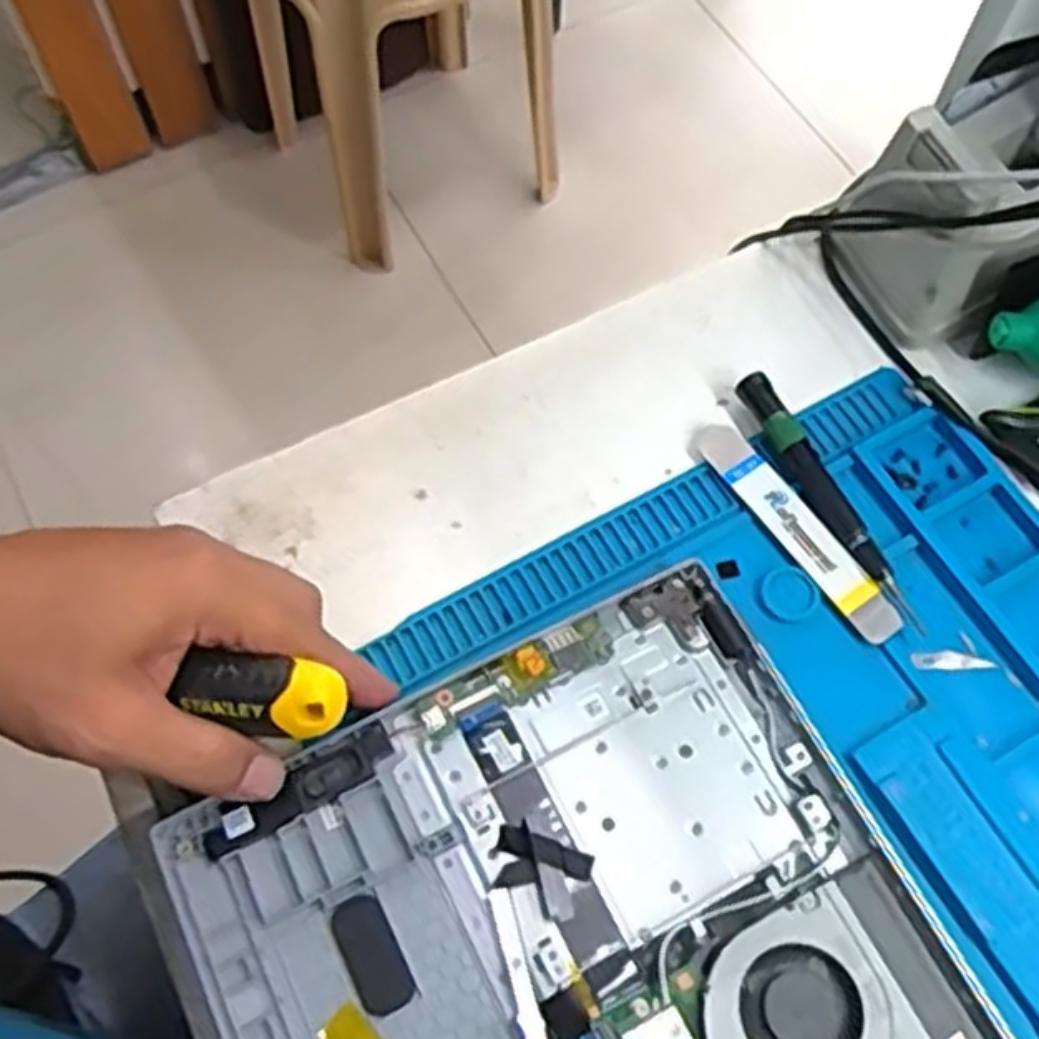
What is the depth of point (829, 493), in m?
0.445
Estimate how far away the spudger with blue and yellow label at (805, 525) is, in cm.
45.0
